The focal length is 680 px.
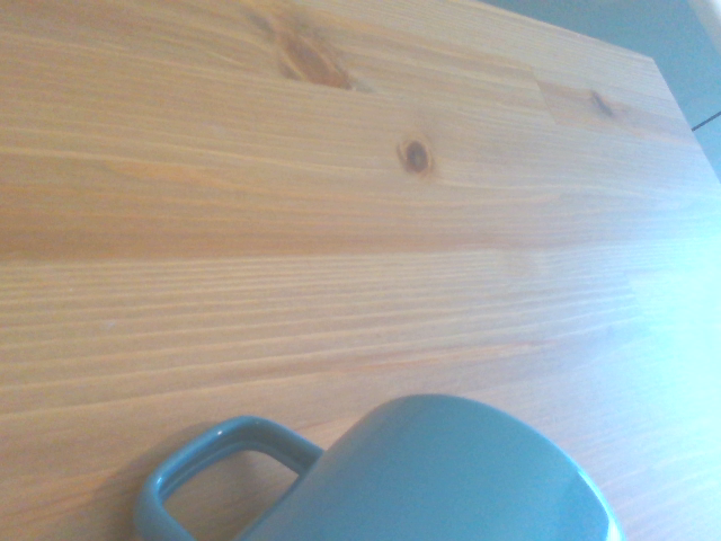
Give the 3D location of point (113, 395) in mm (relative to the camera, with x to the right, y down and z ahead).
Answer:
(-65, 31, 182)

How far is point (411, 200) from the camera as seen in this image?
291 millimetres

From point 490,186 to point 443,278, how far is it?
7.3 centimetres

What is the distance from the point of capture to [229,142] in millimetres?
248

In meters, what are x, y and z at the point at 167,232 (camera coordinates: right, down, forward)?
(-0.060, -0.014, 0.215)

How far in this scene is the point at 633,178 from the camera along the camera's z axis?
0.418 meters

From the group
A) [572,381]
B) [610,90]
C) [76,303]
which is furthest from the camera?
[610,90]

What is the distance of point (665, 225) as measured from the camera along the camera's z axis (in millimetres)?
412

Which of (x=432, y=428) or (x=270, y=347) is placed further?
(x=270, y=347)

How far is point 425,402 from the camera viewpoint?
0.166 metres

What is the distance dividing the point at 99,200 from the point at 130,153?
0.073ft

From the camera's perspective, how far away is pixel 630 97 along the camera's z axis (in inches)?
18.62

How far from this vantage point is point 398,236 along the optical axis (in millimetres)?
275

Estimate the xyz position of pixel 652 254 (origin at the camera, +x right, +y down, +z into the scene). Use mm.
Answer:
(166, -14, 387)

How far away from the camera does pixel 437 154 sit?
316 mm

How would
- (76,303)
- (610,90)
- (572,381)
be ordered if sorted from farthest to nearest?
(610,90) → (572,381) → (76,303)

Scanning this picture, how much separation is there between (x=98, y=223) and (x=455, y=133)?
0.615ft

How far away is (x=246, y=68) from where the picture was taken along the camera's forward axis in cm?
27.1

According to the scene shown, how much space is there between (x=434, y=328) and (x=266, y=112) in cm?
10.6

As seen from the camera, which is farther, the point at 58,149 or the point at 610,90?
the point at 610,90

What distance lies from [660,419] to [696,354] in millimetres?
65

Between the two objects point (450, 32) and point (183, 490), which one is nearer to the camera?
point (183, 490)

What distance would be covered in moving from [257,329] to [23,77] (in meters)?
0.106
